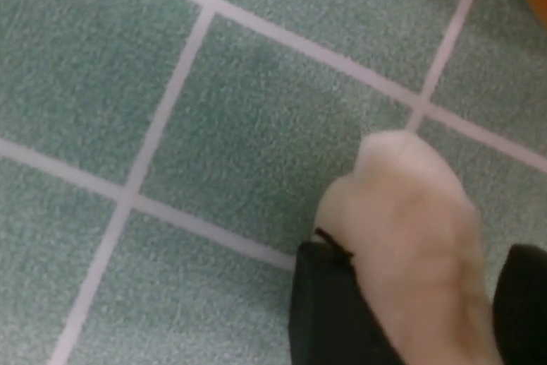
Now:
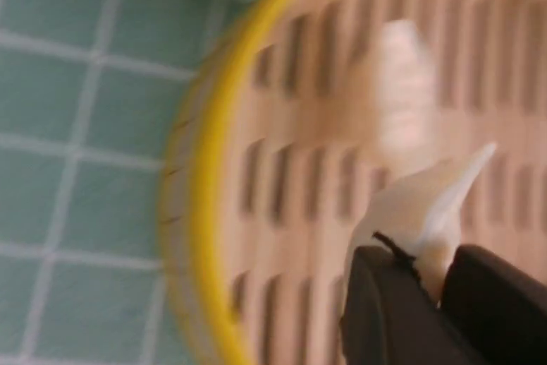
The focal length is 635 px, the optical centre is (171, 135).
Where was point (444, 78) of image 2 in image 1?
out of view
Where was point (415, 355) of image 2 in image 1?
on the gripper
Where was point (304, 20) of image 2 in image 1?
out of view
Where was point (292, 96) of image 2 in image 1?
out of view
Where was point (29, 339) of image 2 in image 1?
out of view
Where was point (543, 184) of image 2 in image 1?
out of view
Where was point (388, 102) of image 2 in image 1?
out of view
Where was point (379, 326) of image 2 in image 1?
on the gripper
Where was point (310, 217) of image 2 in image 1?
out of view
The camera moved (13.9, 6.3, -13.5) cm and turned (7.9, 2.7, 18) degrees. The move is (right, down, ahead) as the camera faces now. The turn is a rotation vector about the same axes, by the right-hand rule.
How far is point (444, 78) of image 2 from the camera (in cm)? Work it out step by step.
Same point in image 1: out of view, so can't triangulate
Estimated depth ~ 28.4 cm
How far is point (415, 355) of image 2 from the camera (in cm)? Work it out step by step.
Same point in image 1: it moves with the camera, so can't triangulate
Estimated depth ~ 8.4 cm
